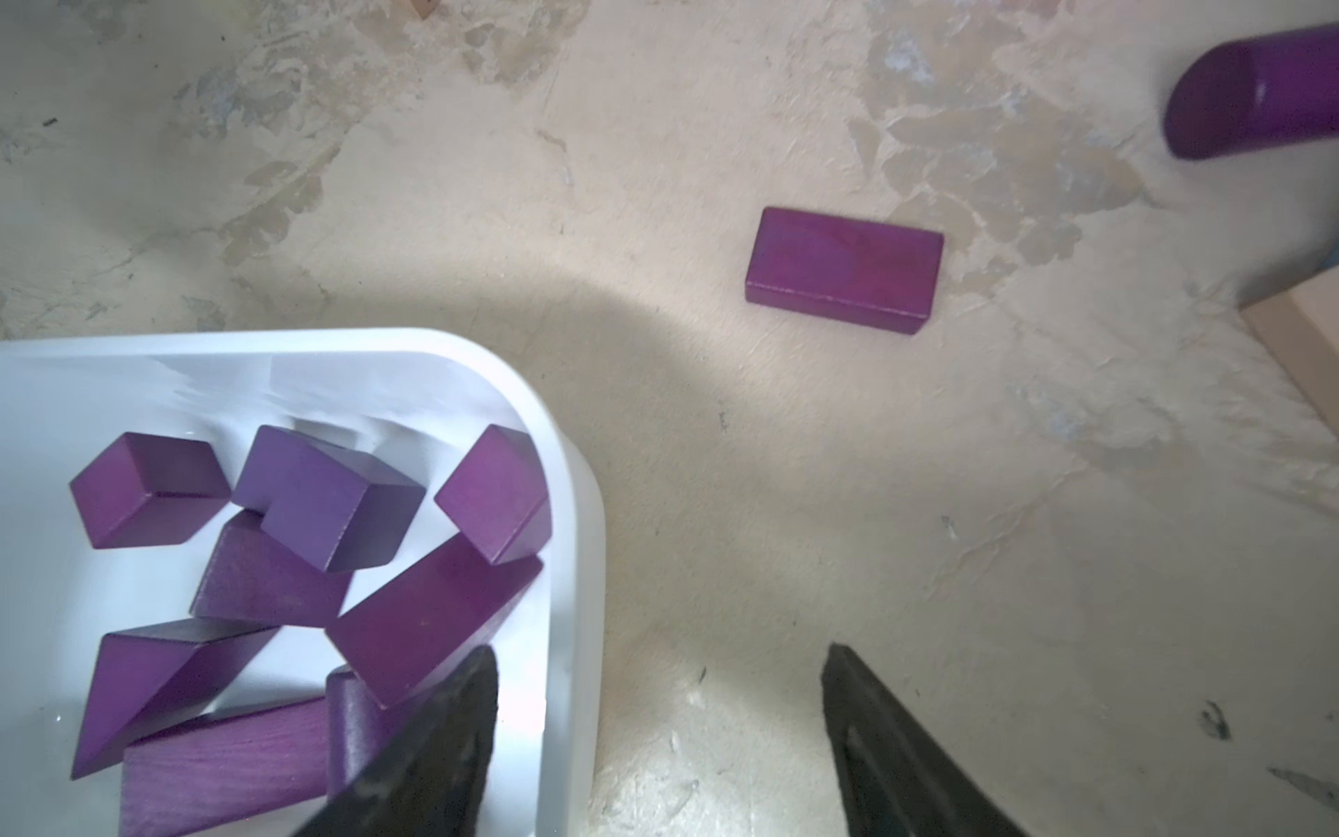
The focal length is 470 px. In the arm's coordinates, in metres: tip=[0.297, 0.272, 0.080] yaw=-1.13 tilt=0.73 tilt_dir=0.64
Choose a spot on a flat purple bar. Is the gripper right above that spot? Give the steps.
Flat purple bar: pixel (845, 270)
Going straight down, the gripper lands at: (697, 629)
Error right in the image ≈ 0.052 m
Error up in the image ≈ 0.109 m
Image right, in the arm's axes = (cos(yaw), sin(yaw)) = (cos(-1.13), sin(-1.13)) = (0.427, -0.904)
Image up, in the arm's axes = (-sin(yaw), cos(yaw)) = (0.904, 0.427)
Move = error right · image right + error up · image up = 0.052 · (0.427, -0.904) + 0.109 · (0.904, 0.427) = (0.121, 0.000) m
Target = tip + move = (0.297, 0.272) + (0.121, 0.000) = (0.418, 0.272) m
Distance to move = √(0.121² + 0.000²) = 0.121 m
Lined up (within 0.02 m)? 0.121 ≥ 0.02, so no
